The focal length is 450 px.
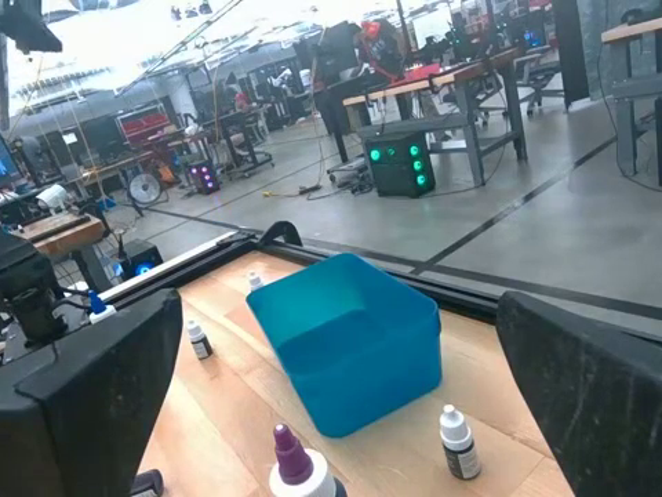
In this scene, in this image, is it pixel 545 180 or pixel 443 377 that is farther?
pixel 545 180

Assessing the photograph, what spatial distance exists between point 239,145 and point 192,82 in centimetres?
76.8

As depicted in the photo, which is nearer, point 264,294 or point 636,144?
point 264,294

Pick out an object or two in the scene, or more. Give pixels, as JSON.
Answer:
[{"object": "tray", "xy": [352, 338]}]

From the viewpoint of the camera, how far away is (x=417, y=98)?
3.53m

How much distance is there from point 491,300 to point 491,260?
1.96 m

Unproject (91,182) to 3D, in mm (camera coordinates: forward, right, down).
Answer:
(4096, -2300, -631)

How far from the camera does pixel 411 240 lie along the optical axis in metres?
2.75

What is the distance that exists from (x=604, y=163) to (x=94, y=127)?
13.832ft

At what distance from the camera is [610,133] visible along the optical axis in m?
3.52

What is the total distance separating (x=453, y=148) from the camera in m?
3.77

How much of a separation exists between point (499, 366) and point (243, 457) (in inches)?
8.53

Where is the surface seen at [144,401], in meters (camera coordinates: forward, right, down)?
(0.086, -0.037, 0.030)

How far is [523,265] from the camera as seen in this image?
7.058 feet

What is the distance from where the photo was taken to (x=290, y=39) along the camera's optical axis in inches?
171.24

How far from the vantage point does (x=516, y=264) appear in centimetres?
218.0

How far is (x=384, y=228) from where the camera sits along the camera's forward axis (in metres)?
3.08

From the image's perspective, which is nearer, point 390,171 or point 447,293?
point 447,293
